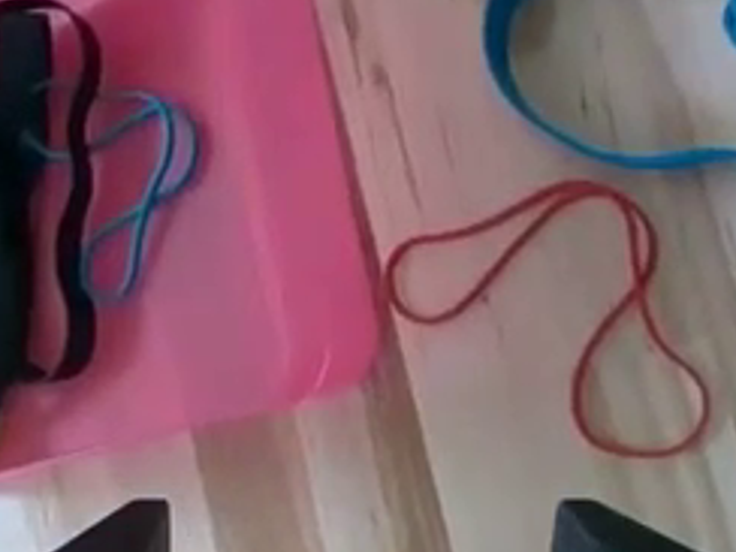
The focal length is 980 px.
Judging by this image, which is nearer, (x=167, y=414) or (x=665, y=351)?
(x=665, y=351)

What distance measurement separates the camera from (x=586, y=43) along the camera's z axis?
0.290 m

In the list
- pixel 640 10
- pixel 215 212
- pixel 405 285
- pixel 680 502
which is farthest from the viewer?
pixel 215 212

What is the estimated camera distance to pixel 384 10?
1.058 ft

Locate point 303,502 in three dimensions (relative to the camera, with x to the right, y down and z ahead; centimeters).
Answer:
(-2.2, 7.5, 31.9)

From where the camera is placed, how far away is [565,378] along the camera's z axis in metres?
0.282

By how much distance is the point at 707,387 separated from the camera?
264 mm

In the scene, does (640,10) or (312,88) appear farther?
(312,88)

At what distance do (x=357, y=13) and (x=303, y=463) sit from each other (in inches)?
5.80

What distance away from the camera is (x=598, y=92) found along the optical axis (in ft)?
0.941

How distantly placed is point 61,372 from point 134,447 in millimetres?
41

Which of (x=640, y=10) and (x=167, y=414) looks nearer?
(x=640, y=10)

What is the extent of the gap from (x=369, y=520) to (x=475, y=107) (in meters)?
0.132

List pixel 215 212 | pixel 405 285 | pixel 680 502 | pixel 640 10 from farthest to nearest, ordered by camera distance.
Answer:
pixel 215 212, pixel 405 285, pixel 640 10, pixel 680 502

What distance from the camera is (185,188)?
35.1cm

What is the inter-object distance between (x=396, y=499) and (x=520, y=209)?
9.6 centimetres

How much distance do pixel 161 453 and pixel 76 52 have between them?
15.5cm

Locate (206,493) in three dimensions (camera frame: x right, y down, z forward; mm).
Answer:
(-57, 77, 337)

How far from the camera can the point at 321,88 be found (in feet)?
1.056

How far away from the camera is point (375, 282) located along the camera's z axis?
31.3 cm

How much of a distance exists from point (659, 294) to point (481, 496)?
0.077 metres

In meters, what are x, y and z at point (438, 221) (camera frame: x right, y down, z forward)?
(0.021, -0.016, 0.306)

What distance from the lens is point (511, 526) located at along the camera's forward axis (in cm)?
28.5
